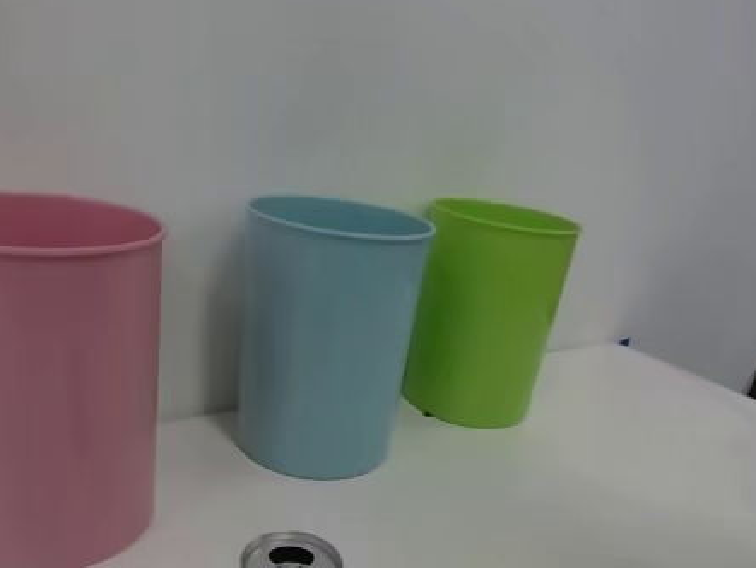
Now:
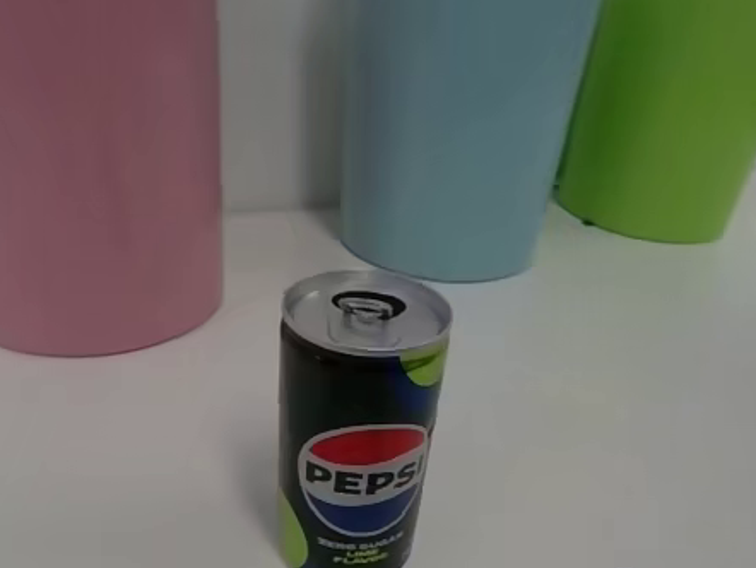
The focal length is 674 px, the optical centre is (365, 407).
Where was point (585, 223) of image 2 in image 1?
[426, 414]
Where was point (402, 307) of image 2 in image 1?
[312, 558]
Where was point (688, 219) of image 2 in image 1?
[499, 410]
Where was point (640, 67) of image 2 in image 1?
[454, 308]
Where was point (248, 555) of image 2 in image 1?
out of view
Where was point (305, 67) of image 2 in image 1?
[206, 313]
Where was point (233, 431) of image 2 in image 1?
out of view
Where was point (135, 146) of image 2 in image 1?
[106, 425]
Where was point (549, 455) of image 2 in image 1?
out of view
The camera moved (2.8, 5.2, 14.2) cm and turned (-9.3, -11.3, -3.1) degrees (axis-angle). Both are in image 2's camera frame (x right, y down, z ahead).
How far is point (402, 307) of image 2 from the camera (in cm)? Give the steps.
In image 1: (312, 558)
Lens distortion: small
Without the rotation = (312, 558) rotated by (9.3, 11.3, 3.1) degrees = (440, 447)
Disparity in y = 447 - 307 = 140 px
Pixels from centre = 447 - 407 = 40 px
Depth = (focal length * move down - pixels from centre * move ahead) / disparity = (674 * 5.2 - 40 * 14.2) / 140 = (3504.8 - 568) / 140 = 2936.8 / 140 = 21.0 cm
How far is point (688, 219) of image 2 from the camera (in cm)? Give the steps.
In image 1: (499, 410)
Lens distortion: small
Without the rotation = (499, 410) rotated by (9.3, 11.3, 3.1) degrees = (650, 308)
Disparity in y = 308 - 219 = 89 px
Pixels from centre = 308 - 407 = -99 px
Depth = (focal length * move down - pixels from centre * move ahead) / disparity = (674 * 5.2 - (-99) * 14.2) / 89 = (3504.8 - (-1405.8)) / 89 = 4910.6 / 89 = 55.2 cm
